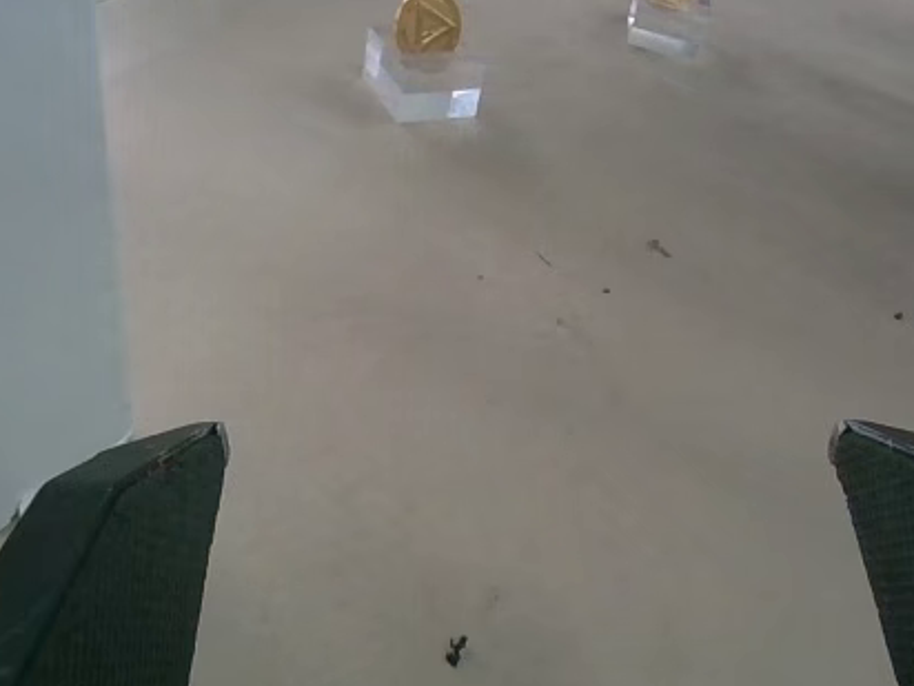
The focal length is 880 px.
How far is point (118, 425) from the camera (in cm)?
16.2
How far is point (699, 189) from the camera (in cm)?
26.9
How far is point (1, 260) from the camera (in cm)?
12.1
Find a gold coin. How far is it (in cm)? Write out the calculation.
Location: (429, 16)
Edges: (395, 19), (460, 19)
Size in the image = 460 − 395 = 65 px
Actual size ≈ 1.9 cm
Depth = focal length × actual size / size in the image = 880 × 1.9 / 65 = 25.7 cm
